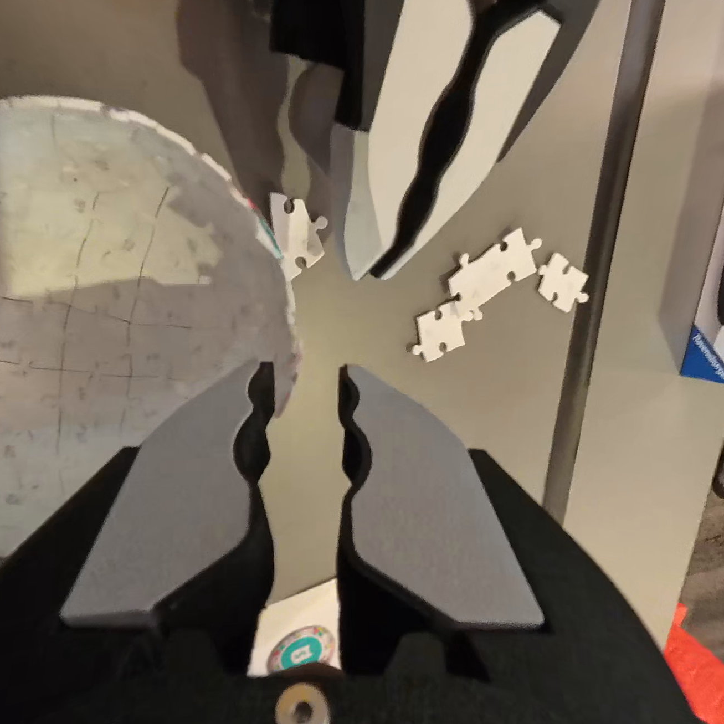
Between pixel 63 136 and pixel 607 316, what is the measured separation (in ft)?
1.035

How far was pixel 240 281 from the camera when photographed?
0.515ft

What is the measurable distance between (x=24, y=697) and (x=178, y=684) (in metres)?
0.019

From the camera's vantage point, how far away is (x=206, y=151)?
0.201 metres

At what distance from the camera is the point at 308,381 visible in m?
0.239

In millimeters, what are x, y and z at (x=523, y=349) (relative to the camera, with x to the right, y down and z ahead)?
(98, -5, 297)

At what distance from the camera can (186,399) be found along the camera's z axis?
0.579 ft

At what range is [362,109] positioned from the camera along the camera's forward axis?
132 millimetres

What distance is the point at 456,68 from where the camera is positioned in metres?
0.143

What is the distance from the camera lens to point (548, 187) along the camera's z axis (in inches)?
11.12

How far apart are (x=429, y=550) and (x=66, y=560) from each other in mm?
57

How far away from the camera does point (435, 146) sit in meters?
0.168

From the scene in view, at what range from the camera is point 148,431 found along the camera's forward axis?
0.170 metres

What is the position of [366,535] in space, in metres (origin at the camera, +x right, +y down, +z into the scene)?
(0.000, 0.029, 0.073)

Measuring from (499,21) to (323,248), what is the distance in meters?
0.111

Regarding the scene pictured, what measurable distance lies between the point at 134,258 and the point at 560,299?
24.7cm

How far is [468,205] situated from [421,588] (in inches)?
9.24

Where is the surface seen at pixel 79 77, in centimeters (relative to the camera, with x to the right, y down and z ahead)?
(-11.3, -11.1, 17.6)
